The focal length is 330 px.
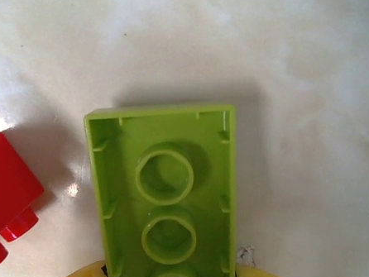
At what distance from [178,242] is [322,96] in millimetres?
51

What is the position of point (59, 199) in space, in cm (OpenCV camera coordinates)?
(-3.4, 1.7, 8.8)

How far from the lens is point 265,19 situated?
0.078 meters

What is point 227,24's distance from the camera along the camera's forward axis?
7.9 cm

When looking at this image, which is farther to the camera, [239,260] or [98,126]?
[239,260]

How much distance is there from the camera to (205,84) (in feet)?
0.267

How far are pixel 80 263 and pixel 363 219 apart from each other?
0.082m

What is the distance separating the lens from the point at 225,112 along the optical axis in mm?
73

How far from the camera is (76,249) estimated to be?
0.298ft

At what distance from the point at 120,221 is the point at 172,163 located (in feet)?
0.066

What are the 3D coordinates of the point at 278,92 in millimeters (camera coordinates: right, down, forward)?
(23, -11, 82)

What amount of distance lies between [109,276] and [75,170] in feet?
0.095

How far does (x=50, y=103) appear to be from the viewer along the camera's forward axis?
82 millimetres

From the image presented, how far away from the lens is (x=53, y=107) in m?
0.082

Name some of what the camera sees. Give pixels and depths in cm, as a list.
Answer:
- lime lego (169, 232): 8.1 cm

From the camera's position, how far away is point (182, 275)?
3.11 inches
